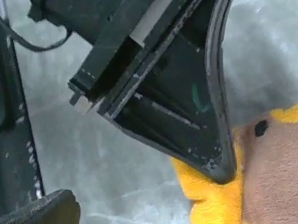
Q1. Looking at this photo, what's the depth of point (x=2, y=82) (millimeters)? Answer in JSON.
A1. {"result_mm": 396}

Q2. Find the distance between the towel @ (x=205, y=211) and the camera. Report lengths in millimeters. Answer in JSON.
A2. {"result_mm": 250}

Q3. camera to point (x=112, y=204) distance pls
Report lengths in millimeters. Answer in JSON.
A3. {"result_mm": 311}

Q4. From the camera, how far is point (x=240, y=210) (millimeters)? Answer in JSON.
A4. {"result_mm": 246}

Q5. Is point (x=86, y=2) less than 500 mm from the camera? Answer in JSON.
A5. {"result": true}

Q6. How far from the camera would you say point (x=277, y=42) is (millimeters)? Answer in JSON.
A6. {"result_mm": 300}

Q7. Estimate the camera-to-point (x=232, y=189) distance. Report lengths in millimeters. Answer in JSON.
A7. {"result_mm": 252}

